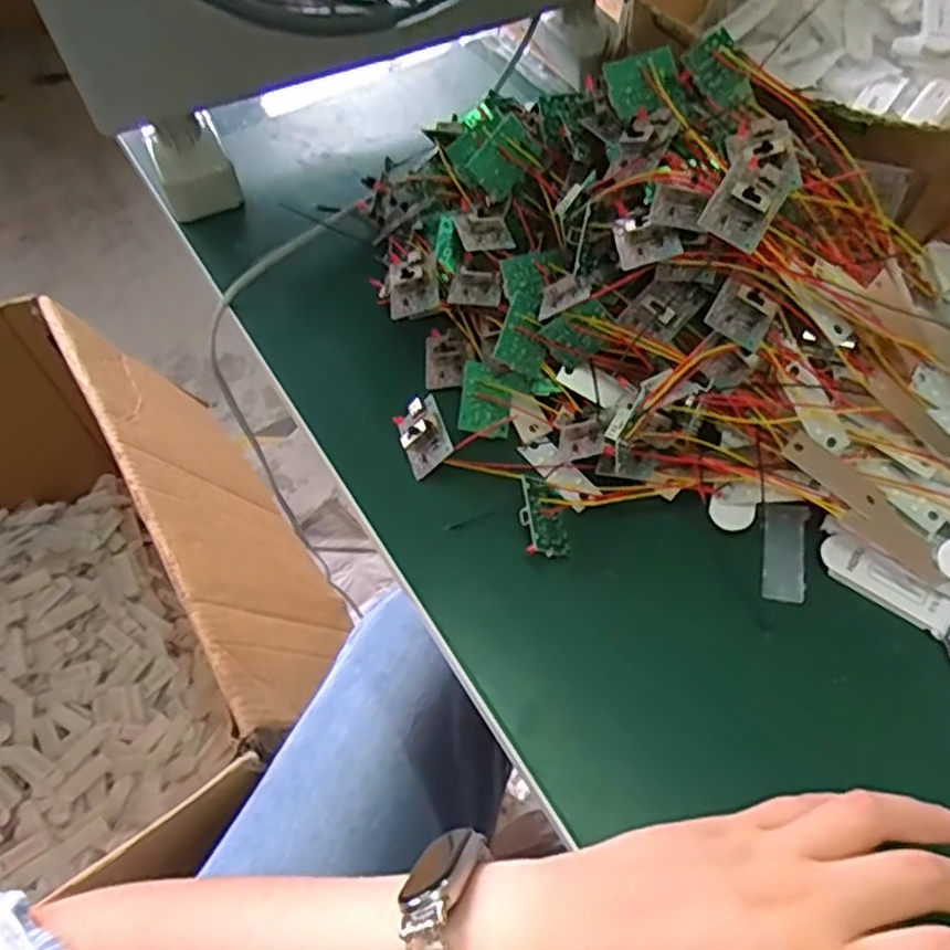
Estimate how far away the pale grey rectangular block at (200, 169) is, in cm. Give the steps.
Edges: (177, 117), (210, 216)
True size ~ 6.5 cm
Size in pixels = sqrt((210 - 177)**2 + (216 - 117)**2) = 104 px
Focal length ~ 750 px
Depth = focal length * true size / size in pixels = 750 * 6.5 / 104 = 46.9 cm
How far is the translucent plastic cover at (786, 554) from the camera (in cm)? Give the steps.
Edges: (787, 504), (783, 603)
True size ~ 4.4 cm
Size in pixels = sqrt((787 - 783)**2 + (603 - 504)**2) = 99 px
Depth = focal length * true size / size in pixels = 750 * 4.4 / 99 = 33.3 cm
